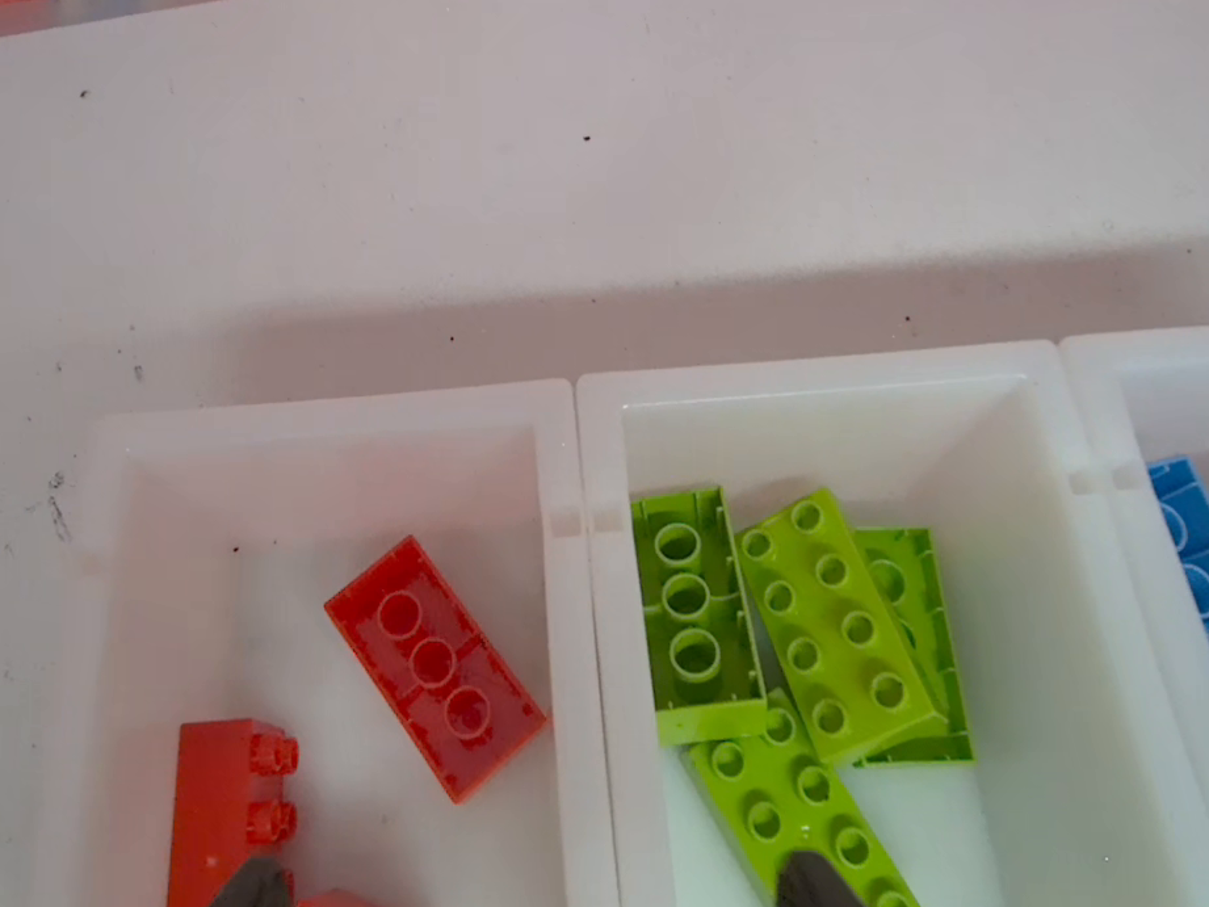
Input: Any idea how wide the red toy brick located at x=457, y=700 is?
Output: 3.1 cm
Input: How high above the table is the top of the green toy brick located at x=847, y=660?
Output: 4.6 cm
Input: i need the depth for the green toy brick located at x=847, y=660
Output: 23.4 cm
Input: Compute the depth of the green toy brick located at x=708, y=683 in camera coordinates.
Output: 23.3 cm
